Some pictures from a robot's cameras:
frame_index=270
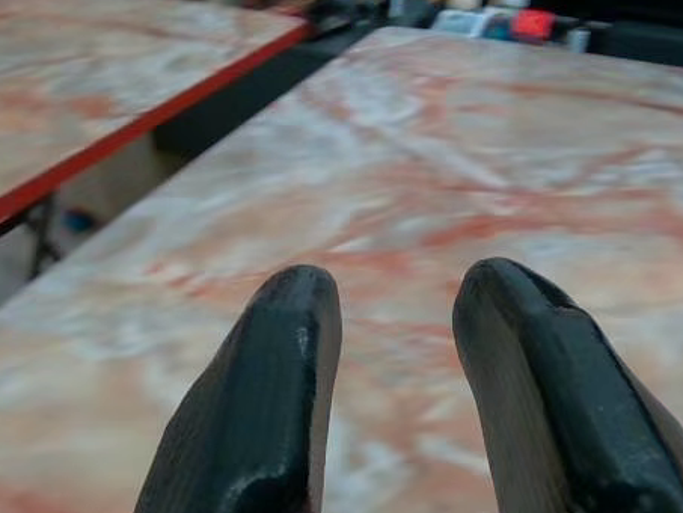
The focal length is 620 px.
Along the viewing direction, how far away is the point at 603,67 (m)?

~0.790 m

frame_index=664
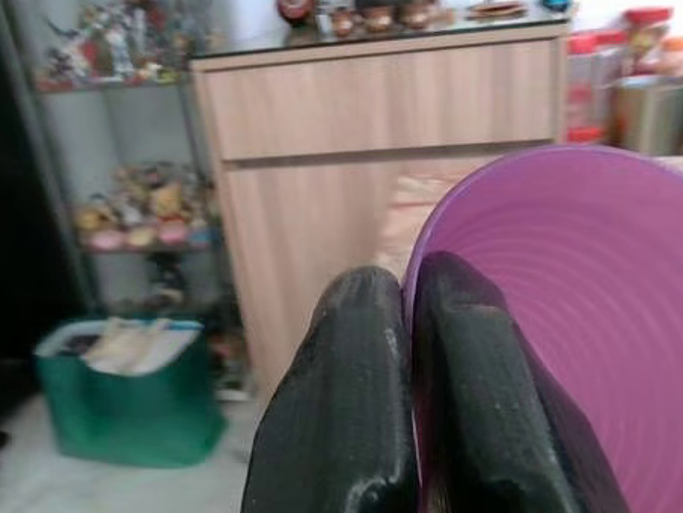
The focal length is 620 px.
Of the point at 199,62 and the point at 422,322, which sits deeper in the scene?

The point at 199,62

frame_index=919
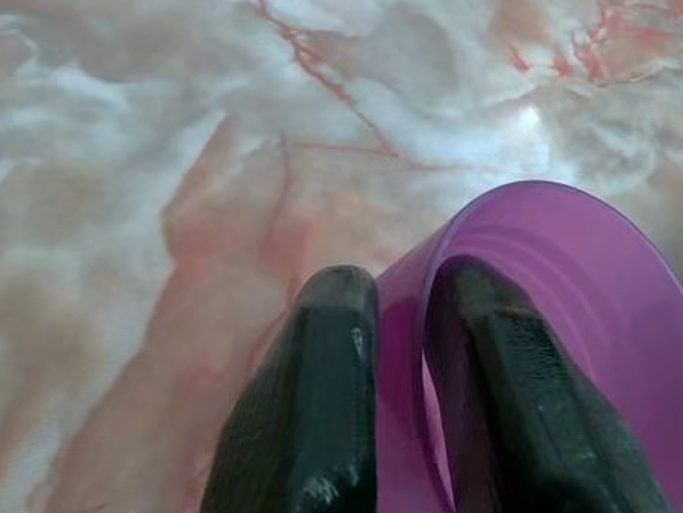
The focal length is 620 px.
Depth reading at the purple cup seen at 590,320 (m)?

~0.142 m

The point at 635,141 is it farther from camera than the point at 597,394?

Yes

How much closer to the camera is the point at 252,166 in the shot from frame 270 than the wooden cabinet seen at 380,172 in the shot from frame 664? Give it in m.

0.461 m

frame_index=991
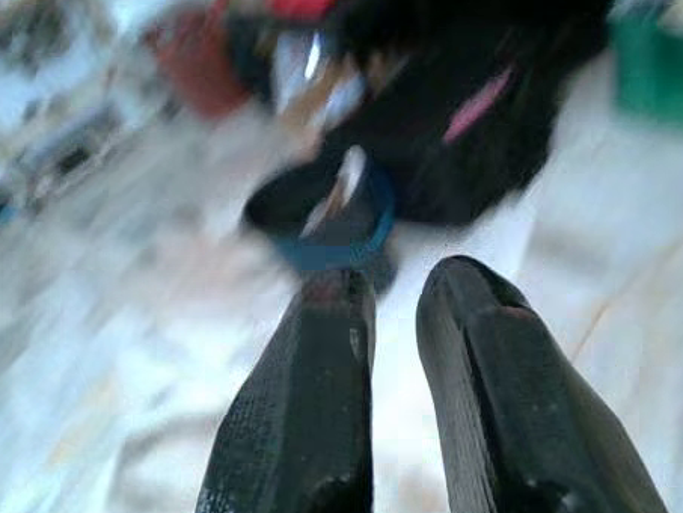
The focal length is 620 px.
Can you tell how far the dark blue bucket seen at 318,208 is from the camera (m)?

~1.201 m

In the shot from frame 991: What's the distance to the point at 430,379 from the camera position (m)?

~0.097 m

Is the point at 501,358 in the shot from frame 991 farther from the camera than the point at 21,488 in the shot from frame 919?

No

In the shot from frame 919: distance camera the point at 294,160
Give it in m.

~0.225 m

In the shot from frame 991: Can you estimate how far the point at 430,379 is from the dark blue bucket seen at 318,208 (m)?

~1.112 m

